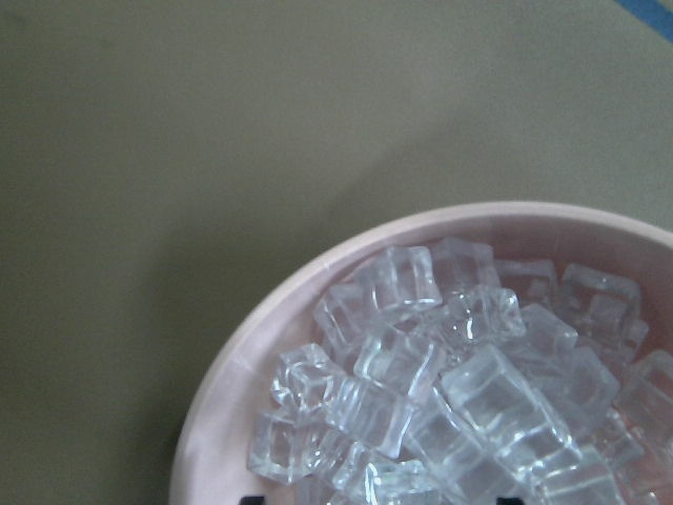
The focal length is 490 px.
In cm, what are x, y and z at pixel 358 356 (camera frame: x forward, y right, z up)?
(17.6, 0.7, -3.8)

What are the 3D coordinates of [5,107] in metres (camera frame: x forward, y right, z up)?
(0.240, -0.165, 0.071)

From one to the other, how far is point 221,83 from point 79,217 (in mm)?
98

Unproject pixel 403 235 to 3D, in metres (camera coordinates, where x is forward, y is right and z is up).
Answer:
(0.137, 0.018, 0.004)

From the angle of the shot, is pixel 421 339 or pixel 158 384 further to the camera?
pixel 158 384

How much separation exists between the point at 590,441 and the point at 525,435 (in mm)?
28

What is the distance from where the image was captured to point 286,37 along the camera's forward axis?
0.226 meters

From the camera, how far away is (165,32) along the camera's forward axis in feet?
0.756

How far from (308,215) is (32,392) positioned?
17.4 centimetres

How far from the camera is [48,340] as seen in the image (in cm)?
25.1

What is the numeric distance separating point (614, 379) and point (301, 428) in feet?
0.393

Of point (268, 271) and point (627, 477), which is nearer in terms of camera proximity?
point (627, 477)

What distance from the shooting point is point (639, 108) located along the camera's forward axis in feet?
0.707

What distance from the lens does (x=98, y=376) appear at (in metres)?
0.250

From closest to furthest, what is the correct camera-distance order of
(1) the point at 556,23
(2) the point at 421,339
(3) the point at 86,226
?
(2) the point at 421,339 → (1) the point at 556,23 → (3) the point at 86,226

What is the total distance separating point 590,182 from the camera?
0.723ft

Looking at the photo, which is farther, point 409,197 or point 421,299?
point 409,197

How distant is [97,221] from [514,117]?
0.677ft

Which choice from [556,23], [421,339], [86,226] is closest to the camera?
[421,339]

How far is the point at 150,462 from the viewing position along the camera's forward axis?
0.253 meters

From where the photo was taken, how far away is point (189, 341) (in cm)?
24.4

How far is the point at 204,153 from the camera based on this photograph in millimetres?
234

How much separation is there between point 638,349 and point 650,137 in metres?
0.098
